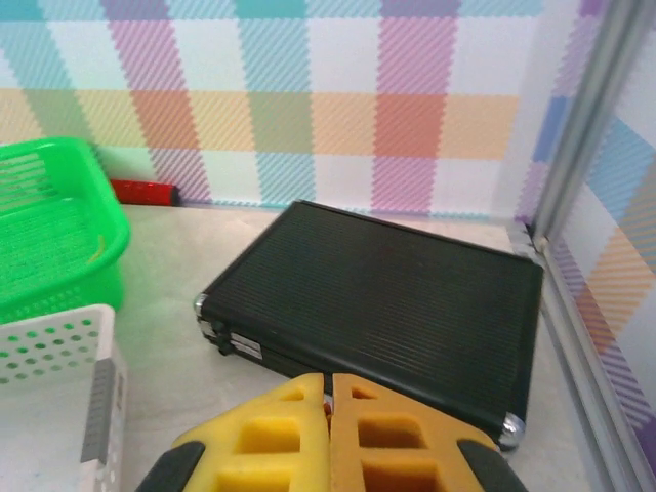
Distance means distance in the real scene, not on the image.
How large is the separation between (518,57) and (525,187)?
0.180 meters

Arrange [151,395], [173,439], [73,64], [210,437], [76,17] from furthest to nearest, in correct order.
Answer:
[73,64]
[76,17]
[151,395]
[173,439]
[210,437]

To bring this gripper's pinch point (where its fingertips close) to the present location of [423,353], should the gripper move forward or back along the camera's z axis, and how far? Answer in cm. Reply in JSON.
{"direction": "forward", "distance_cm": 23.6}

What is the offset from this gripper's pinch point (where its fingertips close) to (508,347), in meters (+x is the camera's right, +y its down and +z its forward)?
(0.151, 0.047, 0.236)

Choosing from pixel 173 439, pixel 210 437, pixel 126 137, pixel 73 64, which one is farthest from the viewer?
pixel 126 137

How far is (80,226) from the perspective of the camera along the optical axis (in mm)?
588

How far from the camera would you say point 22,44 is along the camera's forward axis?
1.809 feet

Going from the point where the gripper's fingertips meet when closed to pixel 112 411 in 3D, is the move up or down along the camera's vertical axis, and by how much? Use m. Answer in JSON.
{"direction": "down", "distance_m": 0.085}

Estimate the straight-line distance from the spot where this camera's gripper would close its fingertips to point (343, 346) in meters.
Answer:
0.248

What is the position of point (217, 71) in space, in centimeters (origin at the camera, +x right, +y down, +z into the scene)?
(-14.1, -23.5, 53.5)

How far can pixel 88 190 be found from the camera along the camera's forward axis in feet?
1.963

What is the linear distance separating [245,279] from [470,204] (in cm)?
37.1

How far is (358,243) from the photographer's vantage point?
0.441 metres

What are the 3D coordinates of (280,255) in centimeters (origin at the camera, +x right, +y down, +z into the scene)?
(-4.6, 0.9, 43.1)

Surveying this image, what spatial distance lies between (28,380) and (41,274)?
0.191 metres

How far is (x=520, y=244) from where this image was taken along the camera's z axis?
0.559 metres

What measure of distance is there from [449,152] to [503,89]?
3.97 inches

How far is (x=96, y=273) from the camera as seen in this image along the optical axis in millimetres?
379

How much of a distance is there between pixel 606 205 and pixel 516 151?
0.435 feet

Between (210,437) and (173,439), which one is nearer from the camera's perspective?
(210,437)

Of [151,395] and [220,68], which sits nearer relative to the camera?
[151,395]

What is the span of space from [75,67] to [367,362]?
56.8 cm

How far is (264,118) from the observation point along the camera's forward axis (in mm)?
566

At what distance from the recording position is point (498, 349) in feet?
1.076

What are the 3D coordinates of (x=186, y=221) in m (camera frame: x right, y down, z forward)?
(-0.204, -0.038, 0.599)

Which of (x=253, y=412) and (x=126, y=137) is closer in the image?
(x=253, y=412)

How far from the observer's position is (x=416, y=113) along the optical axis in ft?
1.740
